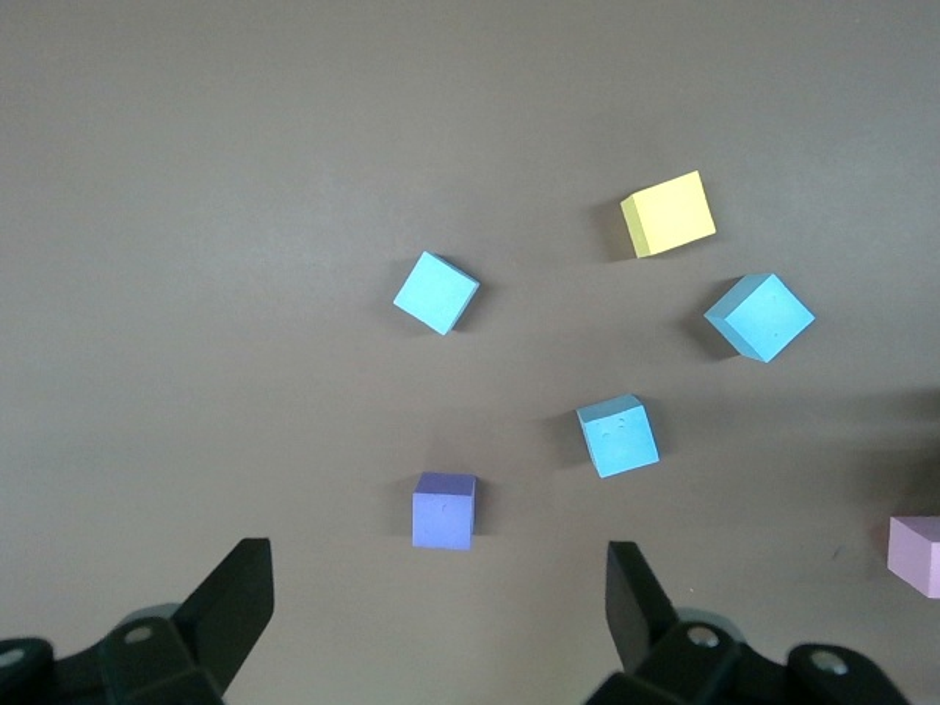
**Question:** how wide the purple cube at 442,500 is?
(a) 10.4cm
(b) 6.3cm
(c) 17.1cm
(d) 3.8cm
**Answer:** b

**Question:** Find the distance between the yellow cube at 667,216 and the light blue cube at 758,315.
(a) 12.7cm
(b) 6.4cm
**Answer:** a

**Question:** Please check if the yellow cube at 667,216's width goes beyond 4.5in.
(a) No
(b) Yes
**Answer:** a

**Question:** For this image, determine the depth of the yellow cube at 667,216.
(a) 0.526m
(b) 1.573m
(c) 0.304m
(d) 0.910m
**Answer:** a

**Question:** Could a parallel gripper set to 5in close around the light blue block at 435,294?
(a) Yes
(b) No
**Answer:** a

